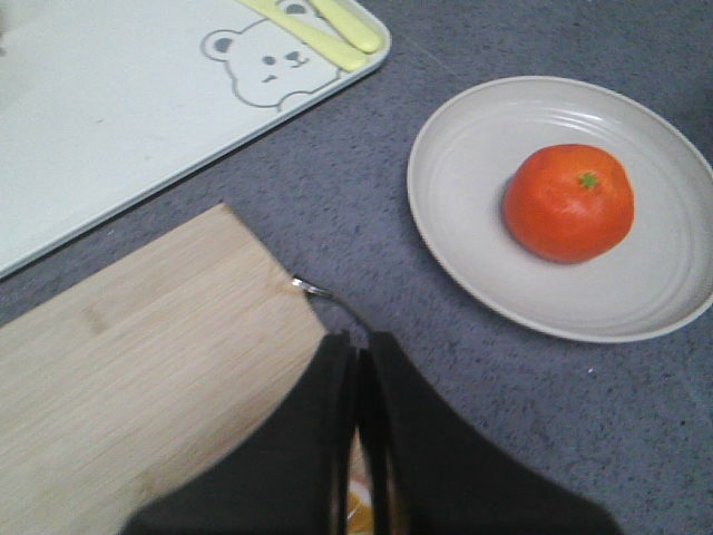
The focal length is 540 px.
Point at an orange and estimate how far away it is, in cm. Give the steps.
Pixel: (568, 201)
Edge pixels: (568, 144), (568, 262)
Apparent span = 262 - 144 = 118 px
Actual span ≈ 6.9 cm
Distance from the camera = focal length × actual span / apparent span = 540 × 6.9 / 118 = 31.6 cm
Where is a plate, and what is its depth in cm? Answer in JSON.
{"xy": [647, 287], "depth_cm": 33.9}
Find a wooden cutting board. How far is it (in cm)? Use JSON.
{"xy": [139, 373], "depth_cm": 28.1}
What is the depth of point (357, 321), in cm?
31.6
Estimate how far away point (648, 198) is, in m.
0.376
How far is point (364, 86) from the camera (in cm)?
41.7
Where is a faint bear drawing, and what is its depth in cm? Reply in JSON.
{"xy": [271, 66], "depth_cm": 41.6}
